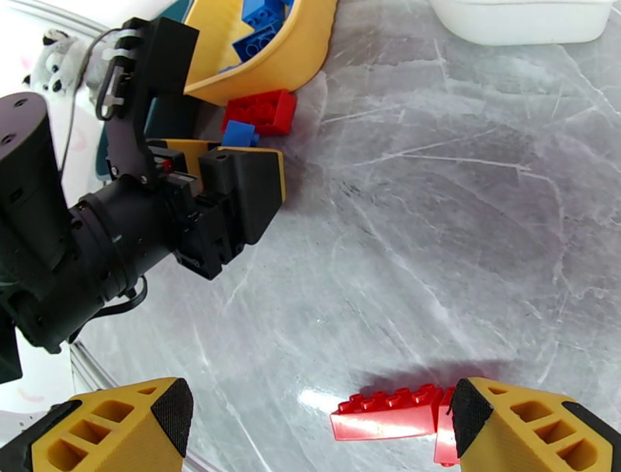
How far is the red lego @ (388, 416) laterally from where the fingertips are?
36 mm to the right.
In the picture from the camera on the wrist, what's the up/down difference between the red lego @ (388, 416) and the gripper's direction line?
73 mm down.
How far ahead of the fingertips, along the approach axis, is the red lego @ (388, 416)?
36 mm.
